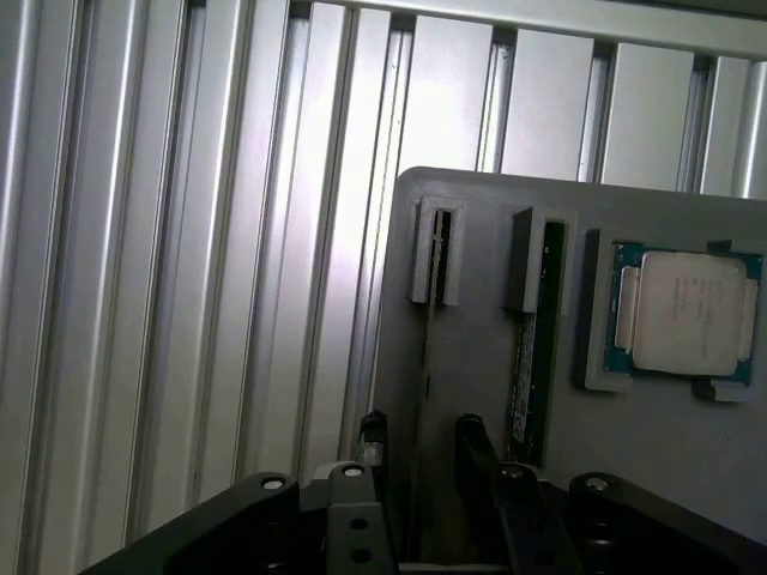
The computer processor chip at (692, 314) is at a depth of 16.2 cm.
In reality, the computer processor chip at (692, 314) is 5.0 cm wide.
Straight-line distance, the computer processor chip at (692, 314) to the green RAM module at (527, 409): 6.6 cm.
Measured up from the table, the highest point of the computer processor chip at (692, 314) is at 2.2 cm.
